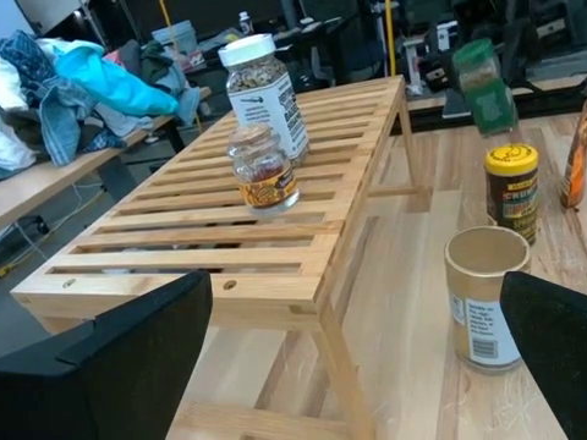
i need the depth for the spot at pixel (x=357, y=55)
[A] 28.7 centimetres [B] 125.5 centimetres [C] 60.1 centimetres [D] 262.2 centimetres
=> D
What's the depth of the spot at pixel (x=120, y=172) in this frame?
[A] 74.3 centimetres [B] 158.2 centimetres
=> B
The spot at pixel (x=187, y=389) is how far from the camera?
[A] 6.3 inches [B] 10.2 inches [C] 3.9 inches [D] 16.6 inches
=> D
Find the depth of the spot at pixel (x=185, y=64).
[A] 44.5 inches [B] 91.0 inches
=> B
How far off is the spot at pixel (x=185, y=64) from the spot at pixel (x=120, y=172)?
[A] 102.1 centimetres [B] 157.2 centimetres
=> A
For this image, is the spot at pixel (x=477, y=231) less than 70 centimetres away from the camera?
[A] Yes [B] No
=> A
